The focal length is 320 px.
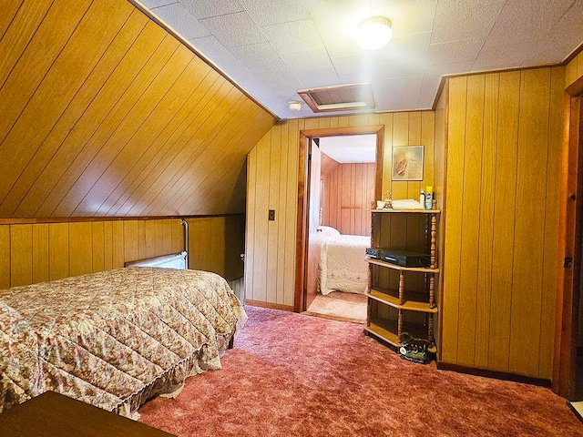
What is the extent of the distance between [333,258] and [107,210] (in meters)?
3.01

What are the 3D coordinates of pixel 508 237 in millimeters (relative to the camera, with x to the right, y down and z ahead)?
(1521, 131, 2250)

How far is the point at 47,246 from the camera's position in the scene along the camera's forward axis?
232cm

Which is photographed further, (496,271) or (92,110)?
(496,271)

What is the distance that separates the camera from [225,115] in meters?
2.88

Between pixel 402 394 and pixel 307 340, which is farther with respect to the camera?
pixel 307 340

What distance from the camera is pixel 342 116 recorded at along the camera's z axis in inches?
134

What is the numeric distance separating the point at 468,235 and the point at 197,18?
224 cm

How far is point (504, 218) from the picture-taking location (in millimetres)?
2258

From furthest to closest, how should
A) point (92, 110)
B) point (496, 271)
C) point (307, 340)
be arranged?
point (307, 340), point (496, 271), point (92, 110)

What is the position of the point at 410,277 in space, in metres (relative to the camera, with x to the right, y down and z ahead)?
(1.17, 0.58, 3.16)

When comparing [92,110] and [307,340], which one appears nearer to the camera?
[92,110]

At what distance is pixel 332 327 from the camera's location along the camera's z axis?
3199 mm

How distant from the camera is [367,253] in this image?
120 inches

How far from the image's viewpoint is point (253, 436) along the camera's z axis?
1621 millimetres

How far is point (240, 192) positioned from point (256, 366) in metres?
2.52

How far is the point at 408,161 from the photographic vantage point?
3162 mm

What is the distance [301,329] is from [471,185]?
195cm

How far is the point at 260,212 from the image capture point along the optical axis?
3770 mm

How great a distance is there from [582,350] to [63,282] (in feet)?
13.1

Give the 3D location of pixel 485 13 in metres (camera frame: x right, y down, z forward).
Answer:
(0.98, -1.04, 1.63)

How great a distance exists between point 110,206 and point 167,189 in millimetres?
547

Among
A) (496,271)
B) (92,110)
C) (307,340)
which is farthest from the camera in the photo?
(307,340)
